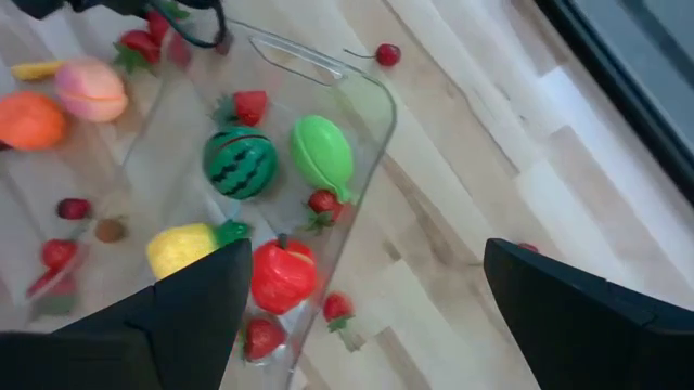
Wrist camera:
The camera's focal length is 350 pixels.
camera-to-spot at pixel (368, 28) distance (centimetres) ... 36.1
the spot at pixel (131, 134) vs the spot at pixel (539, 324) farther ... spot at pixel (131, 134)
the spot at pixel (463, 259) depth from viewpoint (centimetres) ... 33.3
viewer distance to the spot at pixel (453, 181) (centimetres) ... 34.3
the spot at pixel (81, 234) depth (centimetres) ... 31.8
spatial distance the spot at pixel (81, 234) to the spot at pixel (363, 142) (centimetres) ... 27.4
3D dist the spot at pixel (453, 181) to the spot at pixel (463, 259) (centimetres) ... 7.5
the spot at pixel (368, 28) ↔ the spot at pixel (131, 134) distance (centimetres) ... 25.6
